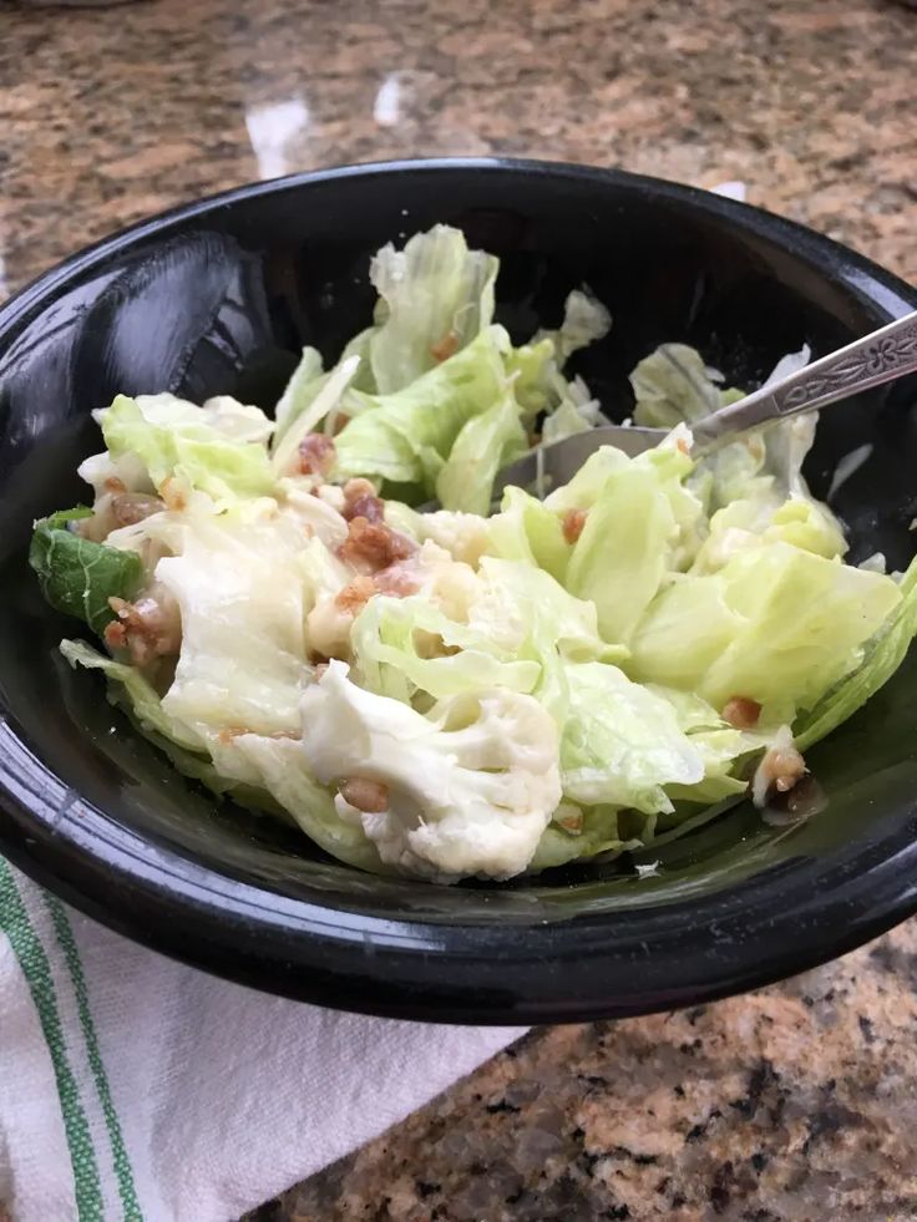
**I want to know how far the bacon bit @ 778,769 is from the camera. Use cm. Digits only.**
32.7

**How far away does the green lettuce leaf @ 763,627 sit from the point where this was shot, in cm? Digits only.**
33.7

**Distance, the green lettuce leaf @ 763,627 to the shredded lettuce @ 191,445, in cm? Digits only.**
12.5

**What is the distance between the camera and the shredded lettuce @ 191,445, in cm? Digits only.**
36.0

